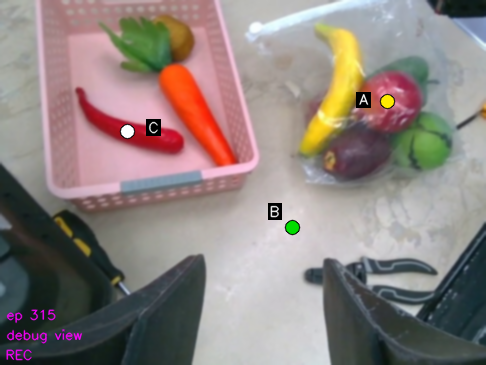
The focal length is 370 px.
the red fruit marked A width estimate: 7.3 centimeters
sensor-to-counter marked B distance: 47.2 centimeters
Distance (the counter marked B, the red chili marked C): 23.2 centimeters
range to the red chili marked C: 44.5 centimeters
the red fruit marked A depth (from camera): 43.4 centimeters
